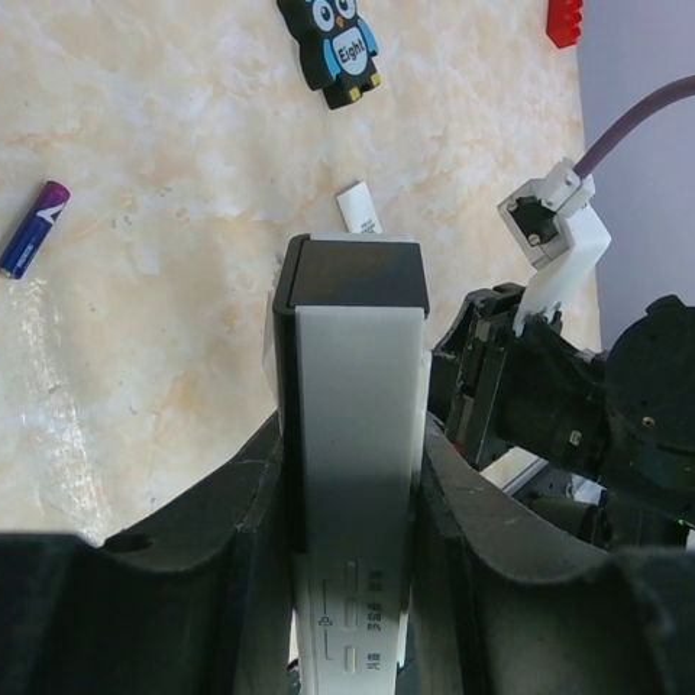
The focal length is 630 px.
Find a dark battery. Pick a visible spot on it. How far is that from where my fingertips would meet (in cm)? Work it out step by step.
Where the fingertips would meet: pixel (350, 429), depth ≈ 14.9 cm
Dark battery: pixel (44, 213), depth ≈ 25.3 cm
Ahead = object depth − fingertip depth = 25.3 − 14.9 = 10.4 cm
Right of the fingertips ≈ -12.5 cm
Down from the fingertips ≈ -7.4 cm
Total distance = √(ahead² + right² + down²) = √(10.4² + (-12.5)² + (-7.4)²) = 17.9 cm
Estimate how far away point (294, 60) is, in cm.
36.7
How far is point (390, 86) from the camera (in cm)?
43.4
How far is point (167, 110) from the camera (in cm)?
30.5
